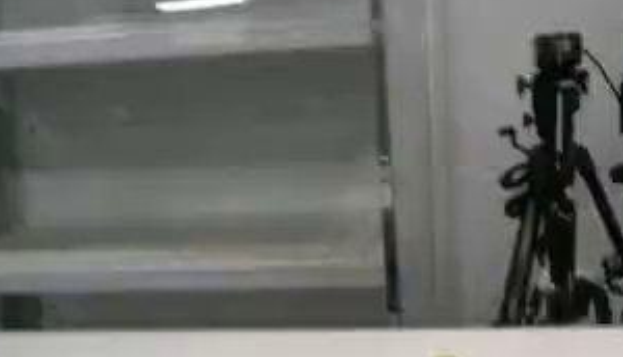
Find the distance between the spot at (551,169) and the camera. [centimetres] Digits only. 102.0
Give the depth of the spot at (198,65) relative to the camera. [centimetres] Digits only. 150.8
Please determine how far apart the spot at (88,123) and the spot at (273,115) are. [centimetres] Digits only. 40.9
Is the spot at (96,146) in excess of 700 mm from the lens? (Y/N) Y.
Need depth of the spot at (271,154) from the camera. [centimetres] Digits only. 149.0
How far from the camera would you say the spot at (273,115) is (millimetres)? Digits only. 1479
